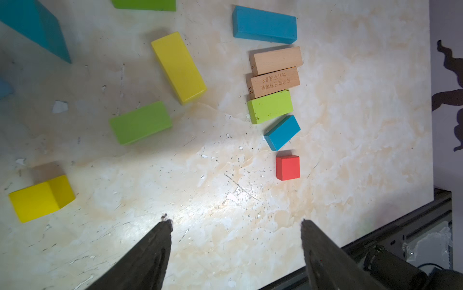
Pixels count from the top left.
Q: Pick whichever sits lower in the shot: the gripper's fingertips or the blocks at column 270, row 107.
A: the gripper's fingertips
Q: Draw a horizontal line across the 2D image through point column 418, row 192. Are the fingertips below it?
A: yes
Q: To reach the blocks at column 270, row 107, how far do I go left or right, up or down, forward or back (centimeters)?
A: 5.0 to the right, then 2.6 up, then 14.7 forward
